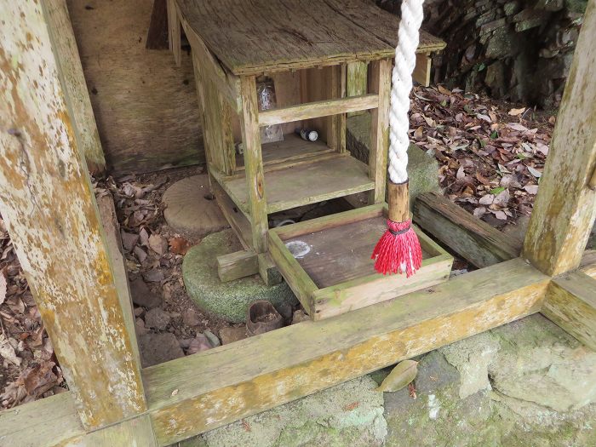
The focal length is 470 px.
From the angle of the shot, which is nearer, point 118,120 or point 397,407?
point 397,407

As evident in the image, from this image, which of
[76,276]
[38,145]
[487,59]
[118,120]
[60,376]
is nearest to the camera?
[38,145]

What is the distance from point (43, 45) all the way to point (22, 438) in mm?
1167

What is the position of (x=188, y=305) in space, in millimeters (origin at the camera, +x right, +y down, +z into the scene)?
(-582, 435, 2490)

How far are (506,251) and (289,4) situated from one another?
1.55 metres

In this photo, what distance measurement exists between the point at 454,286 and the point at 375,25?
1175 millimetres

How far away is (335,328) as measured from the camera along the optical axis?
174cm

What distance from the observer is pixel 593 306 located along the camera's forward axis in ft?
6.10

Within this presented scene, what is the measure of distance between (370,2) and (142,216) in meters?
1.89

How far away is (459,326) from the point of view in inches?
74.5

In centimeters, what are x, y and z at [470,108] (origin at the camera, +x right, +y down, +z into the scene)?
(168, -112, 455)

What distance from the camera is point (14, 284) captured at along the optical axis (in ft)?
8.51

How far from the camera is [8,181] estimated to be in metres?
0.98

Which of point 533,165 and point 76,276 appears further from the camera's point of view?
point 533,165

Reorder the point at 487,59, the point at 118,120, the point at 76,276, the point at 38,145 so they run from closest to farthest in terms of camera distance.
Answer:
the point at 38,145
the point at 76,276
the point at 118,120
the point at 487,59

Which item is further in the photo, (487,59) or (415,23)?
(487,59)

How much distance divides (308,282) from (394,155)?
0.69m

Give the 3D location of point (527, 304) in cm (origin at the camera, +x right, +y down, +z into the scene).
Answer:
(100, 35, 204)

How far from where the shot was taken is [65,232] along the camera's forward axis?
1.08 meters

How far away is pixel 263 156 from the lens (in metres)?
2.69

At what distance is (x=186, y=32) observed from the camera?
2.27 metres

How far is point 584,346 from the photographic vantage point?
1971 mm

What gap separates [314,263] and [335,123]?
104 cm
